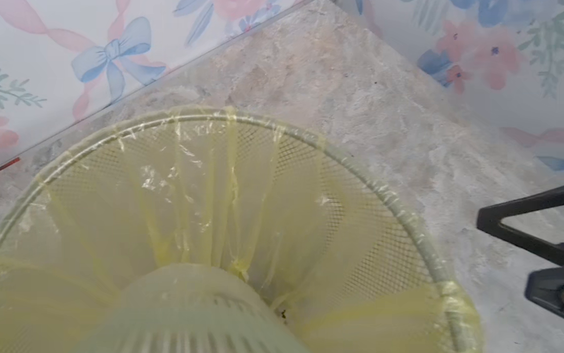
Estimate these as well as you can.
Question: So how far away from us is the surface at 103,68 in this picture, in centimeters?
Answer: 52.4 centimeters.

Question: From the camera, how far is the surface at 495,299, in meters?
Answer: 0.514 meters.

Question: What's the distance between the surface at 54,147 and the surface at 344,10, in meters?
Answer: 0.612 meters.

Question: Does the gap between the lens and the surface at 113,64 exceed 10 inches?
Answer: Yes.

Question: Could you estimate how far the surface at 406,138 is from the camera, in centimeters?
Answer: 61.8 centimeters.

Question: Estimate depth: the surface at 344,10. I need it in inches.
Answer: 30.0 inches.

